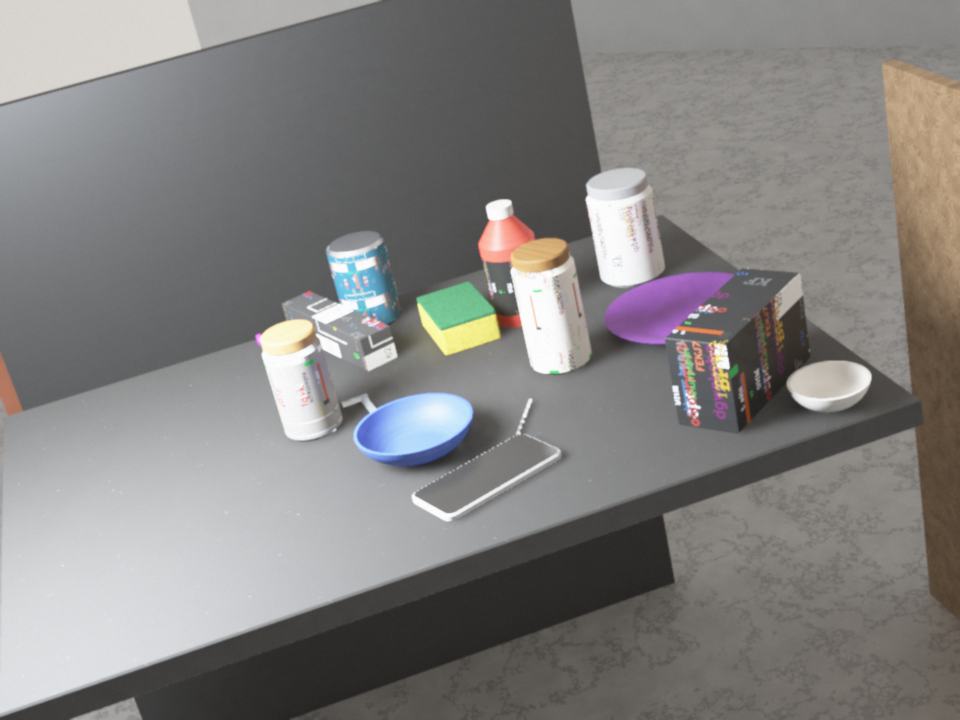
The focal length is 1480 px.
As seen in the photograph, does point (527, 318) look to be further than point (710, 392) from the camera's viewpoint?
Yes

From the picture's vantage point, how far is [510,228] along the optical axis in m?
1.762

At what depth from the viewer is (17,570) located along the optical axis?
152.0 cm

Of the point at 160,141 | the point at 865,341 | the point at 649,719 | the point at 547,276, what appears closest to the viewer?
the point at 547,276

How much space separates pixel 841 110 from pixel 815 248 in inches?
42.19

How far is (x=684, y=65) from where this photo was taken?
547.8 centimetres

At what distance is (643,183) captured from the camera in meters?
1.793

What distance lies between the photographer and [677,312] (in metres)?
1.736

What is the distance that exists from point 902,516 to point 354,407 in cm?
133.2

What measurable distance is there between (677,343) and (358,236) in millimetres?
564

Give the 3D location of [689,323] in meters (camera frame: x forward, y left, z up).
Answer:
(1.483, -0.210, 0.037)

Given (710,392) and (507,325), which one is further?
(507,325)

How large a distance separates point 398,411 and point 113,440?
37.2cm

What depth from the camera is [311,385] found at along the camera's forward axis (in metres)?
1.611

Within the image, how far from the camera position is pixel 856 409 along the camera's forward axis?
146.3 centimetres

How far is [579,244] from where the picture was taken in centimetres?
199.8

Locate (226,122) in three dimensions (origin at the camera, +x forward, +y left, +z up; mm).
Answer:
(2094, 358, 335)

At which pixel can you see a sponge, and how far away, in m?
(458, 318), 1.764 m
